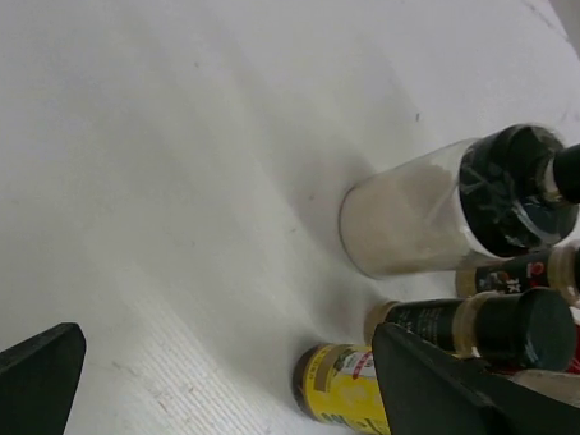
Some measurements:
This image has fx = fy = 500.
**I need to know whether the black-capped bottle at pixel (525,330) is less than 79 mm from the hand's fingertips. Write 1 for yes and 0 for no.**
0

